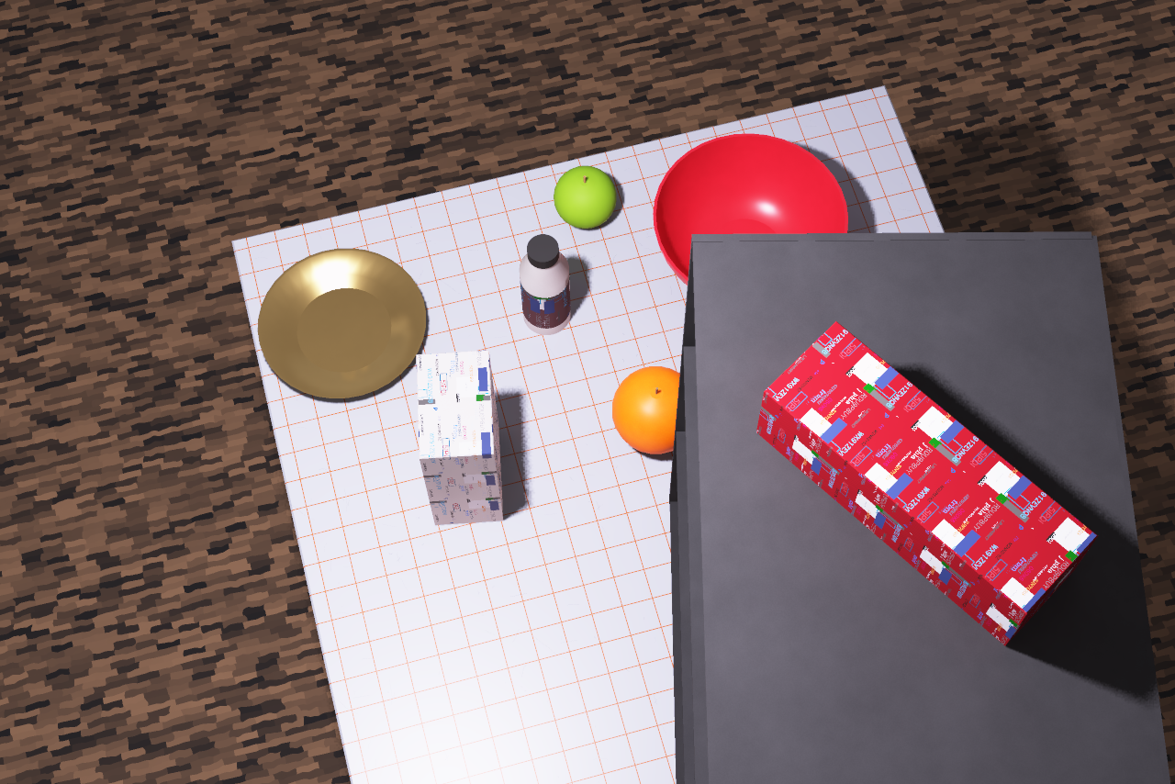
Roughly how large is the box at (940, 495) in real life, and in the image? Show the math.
Physical size ≈ 21.6 cm
Endpoints: (789, 366), (1053, 592)
Apparent size = √((1053 - 789)² + (592 - 366)²) = 348 px
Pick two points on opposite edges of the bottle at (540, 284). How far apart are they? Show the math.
Physical size ≈ 4.6 cm
Endpoints: (521, 285), (569, 283)
Apparent size = √((569 - 521)² + (285 - 283)²) = 48 px
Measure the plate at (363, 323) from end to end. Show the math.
Physical size ≈ 16.5 cm
Endpoints: (258, 323), (425, 323)
Apparent size = 425 - 258 = 167 px
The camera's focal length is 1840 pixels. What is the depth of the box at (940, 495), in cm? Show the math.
Distance from the camera = focal length × physical size / apparent size = 1840 × 21.6 / 348 = 114.2 cm
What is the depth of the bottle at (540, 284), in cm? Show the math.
Distance from the camera = focal length × physical size / apparent size = 1840 × 4.6 / 48 = 176.3 cm
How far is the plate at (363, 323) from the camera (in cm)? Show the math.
Distance from the camera = focal length × physical size / apparent size = 1840 × 16.5 / 167 = 181.8 cm
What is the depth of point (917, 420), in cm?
116.6
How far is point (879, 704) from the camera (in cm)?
115.7
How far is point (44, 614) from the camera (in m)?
2.372
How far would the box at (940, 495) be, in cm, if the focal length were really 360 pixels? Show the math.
Distance from the camera = focal length × physical size / apparent size = 360 × 21.6 / 348 = 22.3 cm
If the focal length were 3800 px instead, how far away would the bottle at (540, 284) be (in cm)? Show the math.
Distance from the camera = focal length × physical size / apparent size = 3800 × 4.6 / 48 = 364.2 cm
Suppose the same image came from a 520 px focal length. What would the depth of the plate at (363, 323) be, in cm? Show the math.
Distance from the camera = focal length × physical size / apparent size = 520 × 16.5 / 167 = 51.4 cm
